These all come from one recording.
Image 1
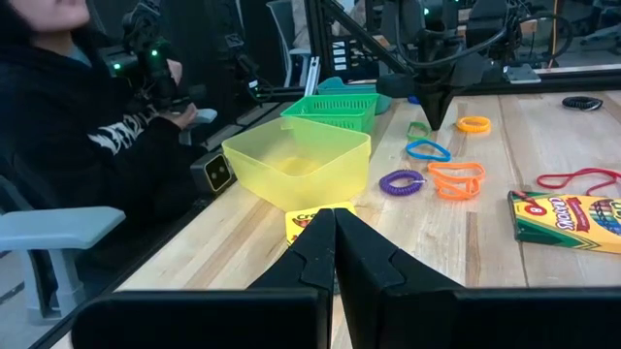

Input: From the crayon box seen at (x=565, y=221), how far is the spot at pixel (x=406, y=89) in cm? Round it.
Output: 26 cm
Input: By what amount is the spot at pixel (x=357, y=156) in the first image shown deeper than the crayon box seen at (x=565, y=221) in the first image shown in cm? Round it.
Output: 9 cm
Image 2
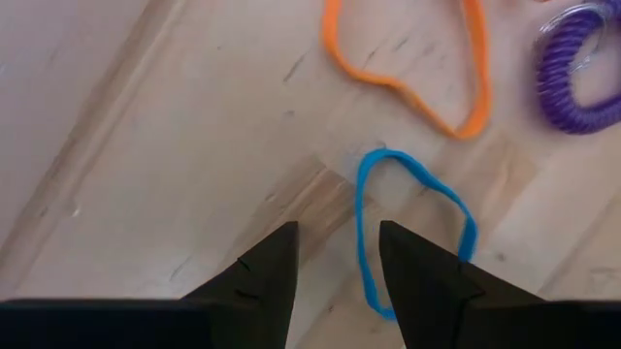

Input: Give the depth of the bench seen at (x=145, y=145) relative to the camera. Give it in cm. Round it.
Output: 9 cm
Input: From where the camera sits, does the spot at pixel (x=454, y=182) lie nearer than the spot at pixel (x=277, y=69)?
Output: No
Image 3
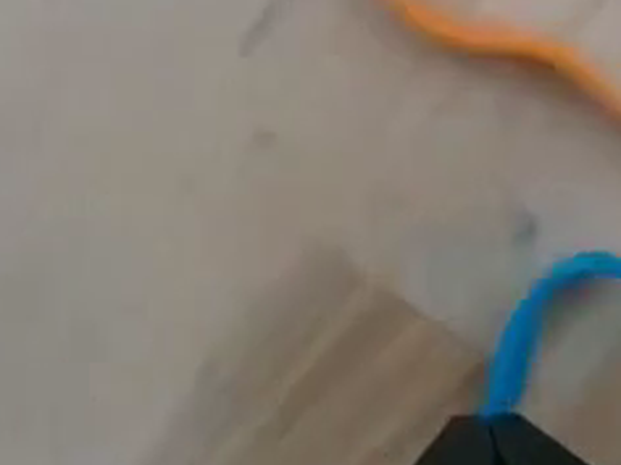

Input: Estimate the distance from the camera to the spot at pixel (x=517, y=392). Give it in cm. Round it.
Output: 11 cm
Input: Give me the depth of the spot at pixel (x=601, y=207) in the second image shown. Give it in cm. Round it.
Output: 14 cm
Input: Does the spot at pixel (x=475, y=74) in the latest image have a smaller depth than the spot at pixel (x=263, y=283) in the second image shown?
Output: No
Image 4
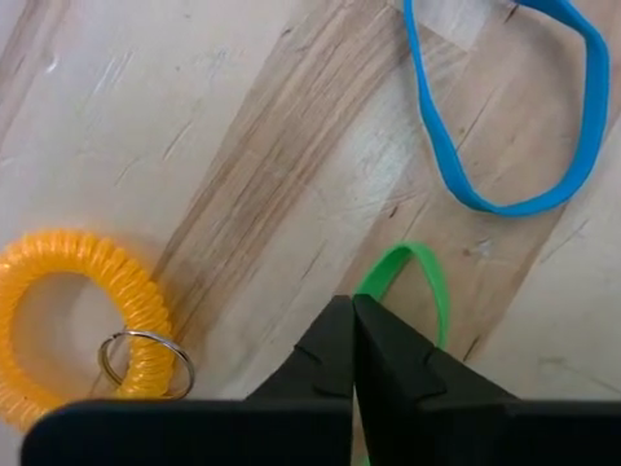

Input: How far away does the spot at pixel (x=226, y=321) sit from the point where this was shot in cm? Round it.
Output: 11 cm
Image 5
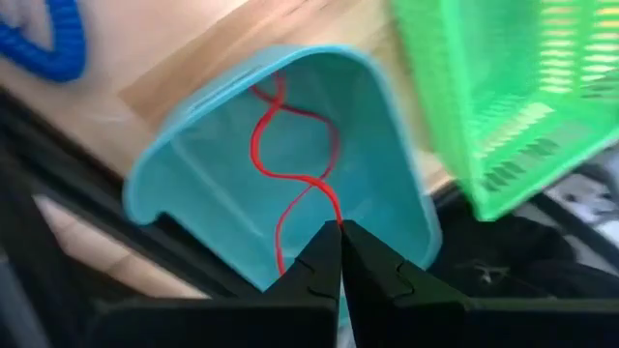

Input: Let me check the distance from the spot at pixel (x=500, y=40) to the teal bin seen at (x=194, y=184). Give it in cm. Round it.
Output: 21 cm
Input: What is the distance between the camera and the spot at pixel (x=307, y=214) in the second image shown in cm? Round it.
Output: 11 cm
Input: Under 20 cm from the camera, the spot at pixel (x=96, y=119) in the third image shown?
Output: Yes
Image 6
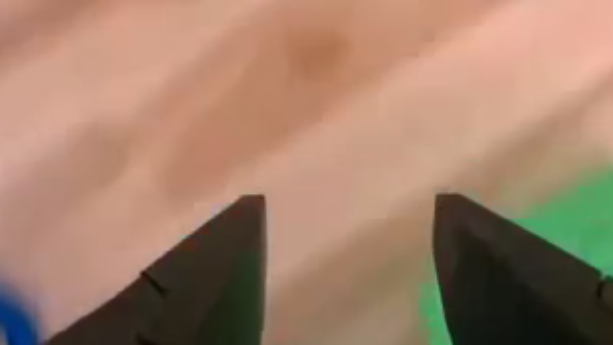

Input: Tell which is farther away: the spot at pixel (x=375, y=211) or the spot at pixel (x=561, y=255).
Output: The spot at pixel (x=375, y=211)
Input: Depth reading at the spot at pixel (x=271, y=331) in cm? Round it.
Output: 25 cm
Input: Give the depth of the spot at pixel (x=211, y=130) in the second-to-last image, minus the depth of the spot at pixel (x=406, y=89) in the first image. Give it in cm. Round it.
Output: -31 cm
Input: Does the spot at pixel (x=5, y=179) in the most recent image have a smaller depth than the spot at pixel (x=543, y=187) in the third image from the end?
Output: No
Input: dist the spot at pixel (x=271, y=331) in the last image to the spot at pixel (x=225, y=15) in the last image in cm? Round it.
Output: 12 cm
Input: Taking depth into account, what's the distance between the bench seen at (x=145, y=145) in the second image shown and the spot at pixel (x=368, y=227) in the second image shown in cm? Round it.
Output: 8 cm
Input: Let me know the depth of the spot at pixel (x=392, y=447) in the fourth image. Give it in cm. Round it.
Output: 7 cm
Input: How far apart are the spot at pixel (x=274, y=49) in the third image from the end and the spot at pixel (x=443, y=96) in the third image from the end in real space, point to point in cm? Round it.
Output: 4 cm
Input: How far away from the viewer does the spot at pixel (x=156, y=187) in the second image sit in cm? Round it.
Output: 10 cm
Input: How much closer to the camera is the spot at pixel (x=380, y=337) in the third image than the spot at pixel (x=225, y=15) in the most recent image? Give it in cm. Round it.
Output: 9 cm
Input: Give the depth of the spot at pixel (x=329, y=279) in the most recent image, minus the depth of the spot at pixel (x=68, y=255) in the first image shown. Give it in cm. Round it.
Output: -18 cm
